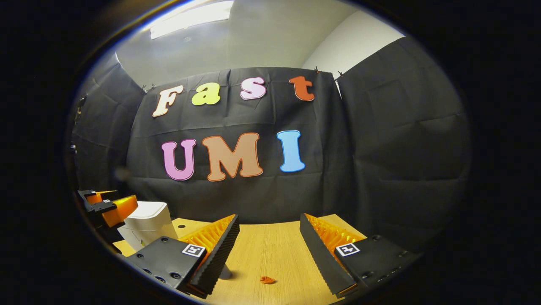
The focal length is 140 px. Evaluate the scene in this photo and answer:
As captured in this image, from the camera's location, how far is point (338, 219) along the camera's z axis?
748 millimetres

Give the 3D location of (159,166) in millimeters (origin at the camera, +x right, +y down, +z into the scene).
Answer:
(-742, 0, 764)

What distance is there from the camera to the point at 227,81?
0.892m

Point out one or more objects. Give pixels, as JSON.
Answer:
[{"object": "small orange scrap", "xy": [267, 279]}]

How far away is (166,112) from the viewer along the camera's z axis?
0.782 m

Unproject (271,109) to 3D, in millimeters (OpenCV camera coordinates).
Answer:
(48, -447, 897)

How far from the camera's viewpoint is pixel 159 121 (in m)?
0.761

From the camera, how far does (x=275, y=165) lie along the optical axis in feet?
2.883

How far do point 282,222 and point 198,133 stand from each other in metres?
0.882

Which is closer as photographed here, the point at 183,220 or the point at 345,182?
the point at 183,220

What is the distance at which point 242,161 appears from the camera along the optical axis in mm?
861

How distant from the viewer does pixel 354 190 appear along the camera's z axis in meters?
0.950

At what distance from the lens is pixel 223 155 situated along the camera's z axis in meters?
0.853

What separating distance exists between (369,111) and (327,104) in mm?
358

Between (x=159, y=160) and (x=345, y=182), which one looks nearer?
(x=159, y=160)

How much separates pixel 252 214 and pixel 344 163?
78.6 cm

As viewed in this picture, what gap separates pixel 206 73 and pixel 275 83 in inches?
24.67
